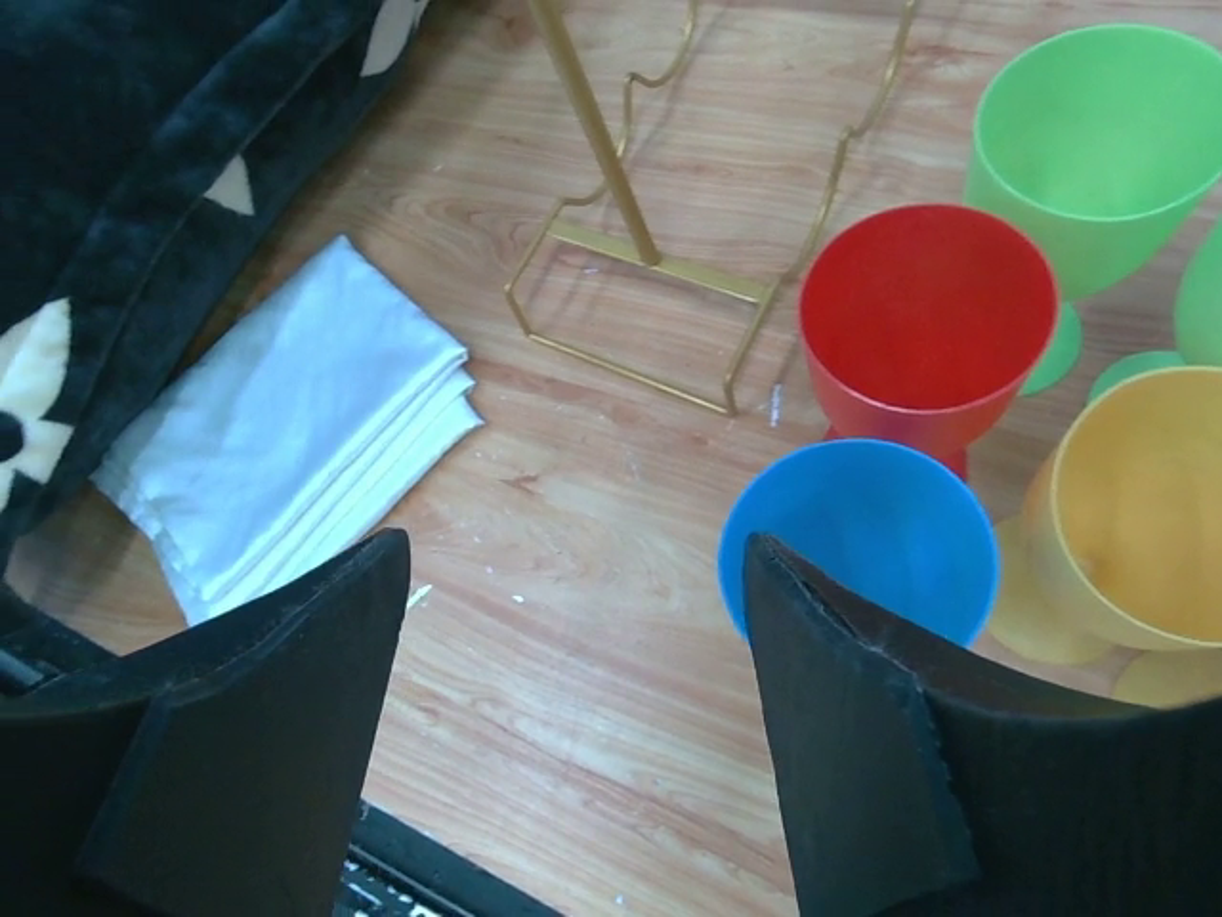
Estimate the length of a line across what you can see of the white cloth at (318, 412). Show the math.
Actual size ≈ 23.8 cm
Endpoints: (161, 560), (424, 313)
Size in pixels = √((424 − 161)² + (560 − 313)²) = 361 px
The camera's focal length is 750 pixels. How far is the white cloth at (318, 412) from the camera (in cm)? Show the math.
Distance = focal length × actual size / size in pixels = 750 × 23.8 / 361 = 49.4 cm
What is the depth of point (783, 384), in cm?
43.2
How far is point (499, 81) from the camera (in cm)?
57.1
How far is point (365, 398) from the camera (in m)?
0.483
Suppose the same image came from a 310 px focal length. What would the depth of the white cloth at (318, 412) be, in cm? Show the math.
Distance = focal length × actual size / size in pixels = 310 × 23.8 / 361 = 20.4 cm
